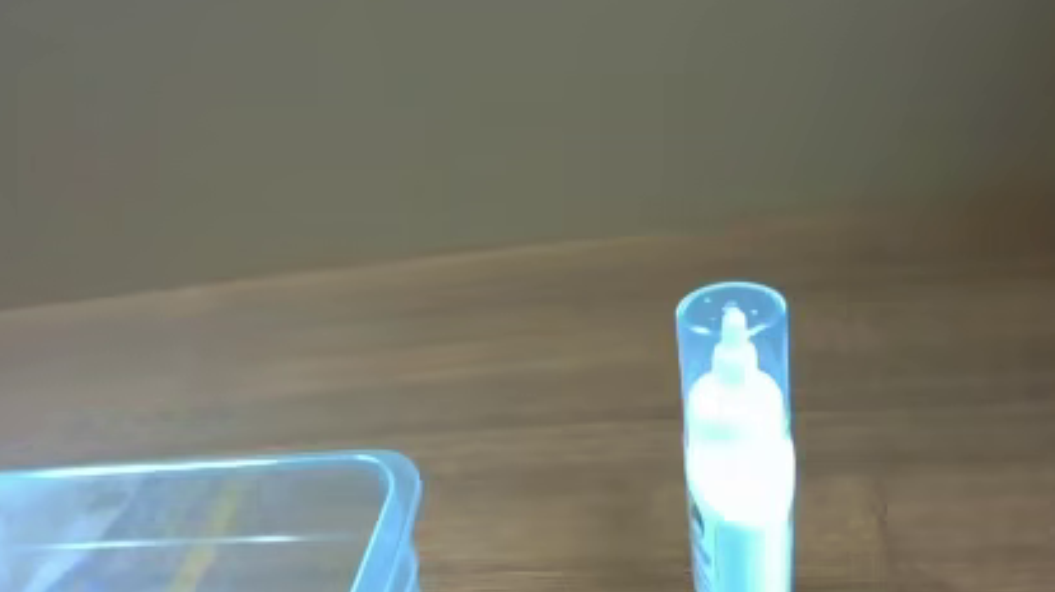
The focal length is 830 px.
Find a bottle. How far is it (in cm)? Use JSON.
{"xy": [756, 506], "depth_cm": 21.7}
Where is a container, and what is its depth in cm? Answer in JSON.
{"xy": [247, 550], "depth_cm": 29.6}
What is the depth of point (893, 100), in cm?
53.9
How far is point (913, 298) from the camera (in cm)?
46.6
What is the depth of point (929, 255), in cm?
50.4
